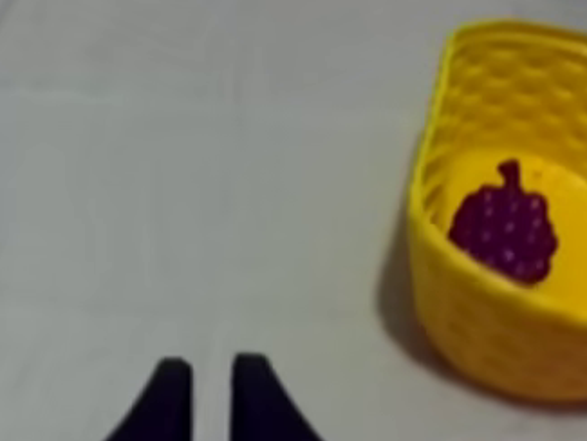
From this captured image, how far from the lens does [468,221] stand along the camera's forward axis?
409 mm

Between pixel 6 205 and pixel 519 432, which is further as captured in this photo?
pixel 6 205

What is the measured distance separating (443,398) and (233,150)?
210 mm

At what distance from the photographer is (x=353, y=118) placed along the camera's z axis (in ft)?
1.617

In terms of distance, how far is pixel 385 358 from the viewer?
374mm

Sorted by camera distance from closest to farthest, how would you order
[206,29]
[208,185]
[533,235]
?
[533,235] < [208,185] < [206,29]

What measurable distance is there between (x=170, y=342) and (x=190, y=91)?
8.03 inches

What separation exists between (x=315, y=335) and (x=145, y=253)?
0.359 feet

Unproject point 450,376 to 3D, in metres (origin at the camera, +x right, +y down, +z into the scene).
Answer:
(0.086, 0.084, 0.369)

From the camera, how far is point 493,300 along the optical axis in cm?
28.8

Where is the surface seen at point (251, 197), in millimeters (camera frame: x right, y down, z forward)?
(-26, -14, 438)

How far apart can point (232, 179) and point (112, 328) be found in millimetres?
128

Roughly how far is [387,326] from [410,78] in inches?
8.73

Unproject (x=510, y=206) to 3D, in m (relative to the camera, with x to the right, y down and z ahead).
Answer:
(0.129, -0.008, 0.406)

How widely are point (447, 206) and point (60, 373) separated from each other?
25.2 centimetres

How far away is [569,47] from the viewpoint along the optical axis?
412 mm

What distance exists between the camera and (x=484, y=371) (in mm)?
342

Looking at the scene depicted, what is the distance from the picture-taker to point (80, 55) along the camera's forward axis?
1.679ft

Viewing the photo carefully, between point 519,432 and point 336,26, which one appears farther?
point 336,26

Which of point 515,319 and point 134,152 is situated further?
point 134,152

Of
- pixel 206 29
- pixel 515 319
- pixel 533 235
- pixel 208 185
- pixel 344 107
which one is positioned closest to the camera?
pixel 515 319

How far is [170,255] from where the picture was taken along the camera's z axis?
403 mm

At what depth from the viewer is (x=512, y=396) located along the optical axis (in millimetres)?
363
